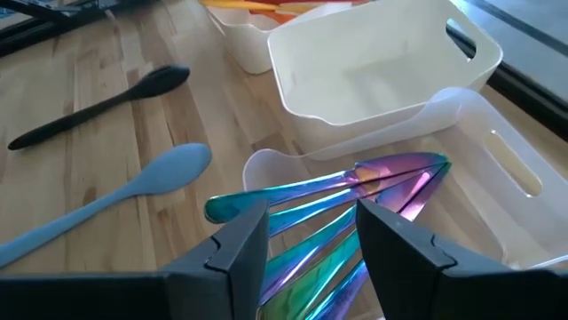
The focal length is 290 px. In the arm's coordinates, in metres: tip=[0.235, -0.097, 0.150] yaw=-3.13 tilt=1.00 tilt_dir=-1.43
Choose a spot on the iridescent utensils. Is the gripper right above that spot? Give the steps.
Iridescent utensils: at (356, 192)
Where the gripper would land: (331, 268)
Offset right in the image ~ 0.023 m
Offset up in the image ~ 0.067 m
Image right, in the arm's axes = (cos(yaw), sin(yaw)) = (cos(-3.13), sin(-3.13)) = (-1.000, -0.012)
Image up, in the arm's axes = (-sin(yaw), cos(yaw)) = (0.012, -1.000)
Move = offset right * image right + offset up * image up = 0.023 * (-1.000, -0.012) + 0.067 * (0.012, -1.000) = (-0.022, -0.067) m
Goal = tip + move = (0.235, -0.097) + (-0.022, -0.067) = (0.213, -0.164) m
Distance to move = sqrt((-0.022)**2 + (-0.067)**2) = 0.071 m
Lined up (within 0.02 m)? 0.071 >= 0.02, so no
